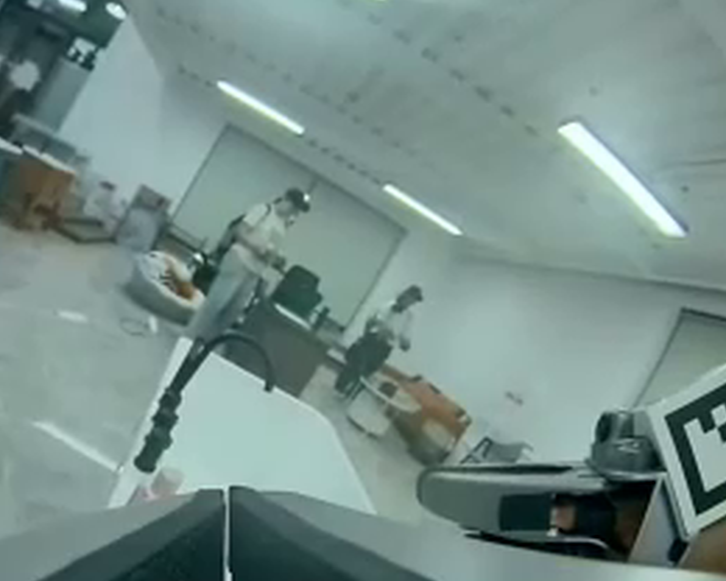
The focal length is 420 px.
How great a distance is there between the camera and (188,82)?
444.2cm

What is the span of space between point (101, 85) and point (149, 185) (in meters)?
1.44

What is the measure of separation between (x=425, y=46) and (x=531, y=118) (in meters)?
0.95

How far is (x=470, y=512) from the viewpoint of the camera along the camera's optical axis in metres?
0.22

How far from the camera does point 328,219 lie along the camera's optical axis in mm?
5157

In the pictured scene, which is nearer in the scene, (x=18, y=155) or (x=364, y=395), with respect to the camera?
(x=18, y=155)

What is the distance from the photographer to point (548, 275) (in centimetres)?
531.7

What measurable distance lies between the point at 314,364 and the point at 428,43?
235.6cm

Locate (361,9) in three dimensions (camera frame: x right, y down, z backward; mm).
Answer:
(102, -1973, -2757)

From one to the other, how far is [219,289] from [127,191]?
217.5 centimetres

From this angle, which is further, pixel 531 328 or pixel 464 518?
pixel 531 328

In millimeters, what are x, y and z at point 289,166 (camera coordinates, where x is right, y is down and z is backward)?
(-831, -1496, -4935)

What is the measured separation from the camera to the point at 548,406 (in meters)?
4.39

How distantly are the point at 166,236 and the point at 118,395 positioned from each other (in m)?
3.12

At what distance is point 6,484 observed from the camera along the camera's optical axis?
0.93 m

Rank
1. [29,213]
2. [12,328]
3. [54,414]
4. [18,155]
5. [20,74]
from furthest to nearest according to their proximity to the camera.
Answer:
[20,74], [29,213], [18,155], [12,328], [54,414]

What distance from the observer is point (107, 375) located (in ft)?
6.50

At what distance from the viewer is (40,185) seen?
3.19 metres

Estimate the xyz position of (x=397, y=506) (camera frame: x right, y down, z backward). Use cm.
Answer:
(32.2, 157.6, -303.7)

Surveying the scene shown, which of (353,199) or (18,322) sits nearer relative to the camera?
(18,322)

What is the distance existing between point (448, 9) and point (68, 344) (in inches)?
120.29

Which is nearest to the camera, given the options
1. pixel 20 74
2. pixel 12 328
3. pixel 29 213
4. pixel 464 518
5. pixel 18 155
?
pixel 464 518

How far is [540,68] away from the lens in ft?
8.52
